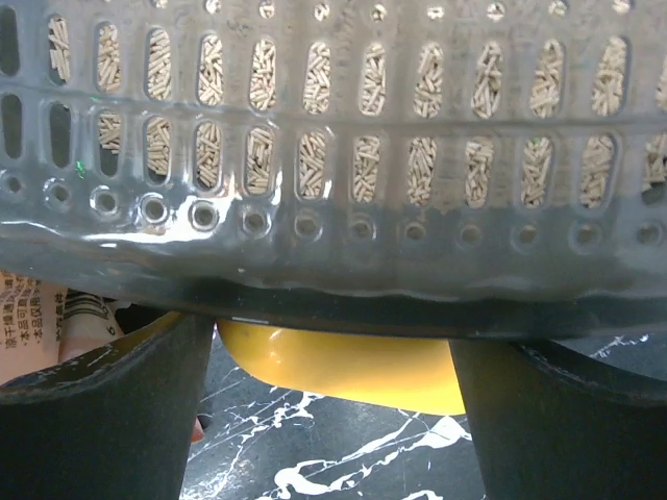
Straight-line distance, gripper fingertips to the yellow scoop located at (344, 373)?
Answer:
1.0 in
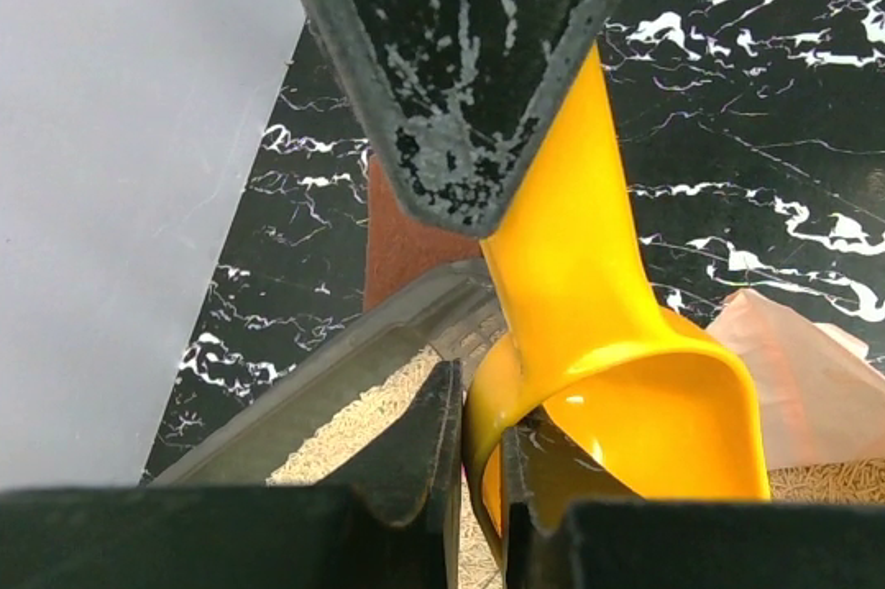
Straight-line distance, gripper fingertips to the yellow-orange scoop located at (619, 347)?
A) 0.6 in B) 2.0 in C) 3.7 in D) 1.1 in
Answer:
B) 2.0 in
